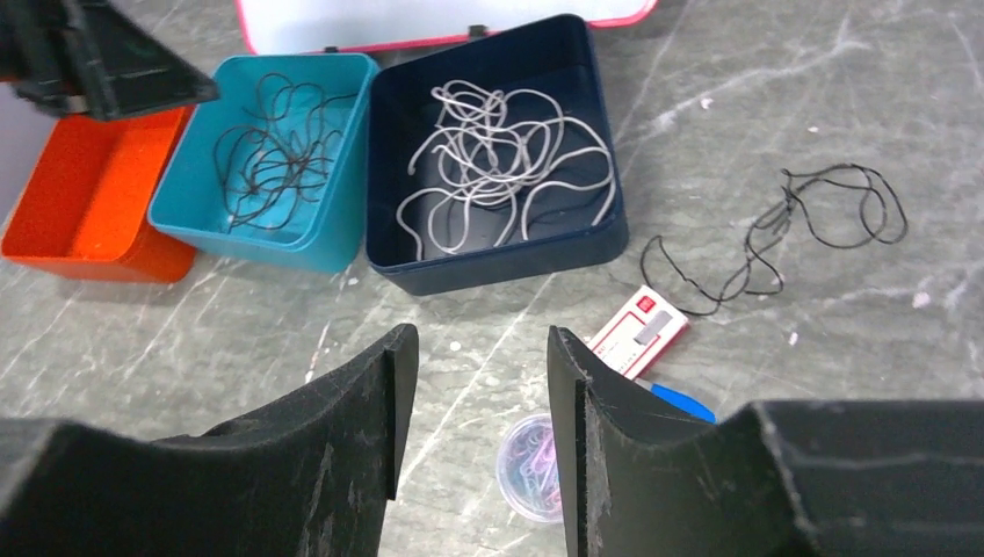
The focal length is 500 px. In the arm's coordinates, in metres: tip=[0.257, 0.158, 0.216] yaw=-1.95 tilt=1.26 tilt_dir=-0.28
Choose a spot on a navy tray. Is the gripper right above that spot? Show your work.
Navy tray: pixel (537, 57)
Where the gripper would land: (582, 414)
Gap right in the image ≈ -0.017 m
Gap up in the image ≈ 0.282 m
Image right, in the arm's axes = (cos(yaw), sin(yaw)) = (cos(-1.95), sin(-1.95)) = (-0.370, -0.929)
Image up, in the arm's axes = (-sin(yaw), cos(yaw)) = (0.929, -0.370)
Move = gap right × image right + gap up × image up = -0.017 × (-0.370, -0.929) + 0.282 × (0.929, -0.370) = (0.268, -0.089) m
Target = tip + move = (0.257, 0.158) + (0.268, -0.089) = (0.525, 0.069) m
Length of the move = √(0.268² + (-0.089)²) = 0.282 m
Lined up (within 0.02 m)? 0.282 ≥ 0.02, so no
